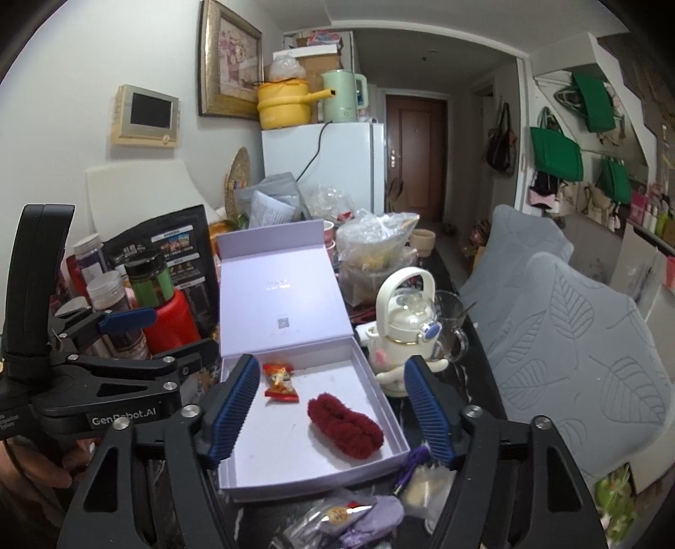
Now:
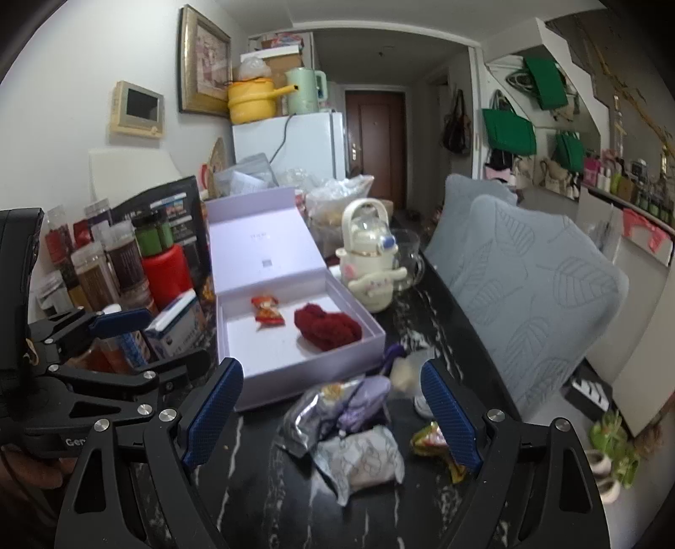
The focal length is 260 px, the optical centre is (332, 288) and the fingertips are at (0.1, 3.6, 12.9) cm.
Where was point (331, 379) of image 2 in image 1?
[340, 487]
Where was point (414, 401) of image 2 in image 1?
[425, 522]
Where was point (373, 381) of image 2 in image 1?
[384, 508]
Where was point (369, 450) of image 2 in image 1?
out of view
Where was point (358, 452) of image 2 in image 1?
out of view
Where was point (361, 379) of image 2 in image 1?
[372, 504]
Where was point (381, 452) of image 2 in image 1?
out of view
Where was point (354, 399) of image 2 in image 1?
[360, 523]
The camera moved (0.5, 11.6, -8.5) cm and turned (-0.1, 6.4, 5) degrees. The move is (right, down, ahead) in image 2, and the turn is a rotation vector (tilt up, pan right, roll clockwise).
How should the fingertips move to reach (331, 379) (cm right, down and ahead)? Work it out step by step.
Match in image 1: (340, 487)
Lens distortion: too large to triangulate
Depth ≈ 33.8 cm
Right of the camera ≈ -0.1 cm
Down from the camera ≈ 12.4 cm
Offset = (right, down, depth) − fingertips = (-0.1, 12.4, 33.8) − (0.1, 3.6, 12.9) = (-0.2, 8.8, 20.9) cm
Is that point where the fingertips would close? no
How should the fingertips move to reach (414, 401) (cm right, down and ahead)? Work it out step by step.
Match in image 1: (425, 522)
Lens distortion: too large to triangulate
Depth ≈ 29.8 cm
Right of the camera ≈ 10.5 cm
Down from the camera ≈ 14.4 cm
Offset = (right, down, depth) − fingertips = (10.5, 14.4, 29.8) − (0.1, 3.6, 12.9) = (10.4, 10.8, 16.9) cm
Is that point where the fingertips would close? no
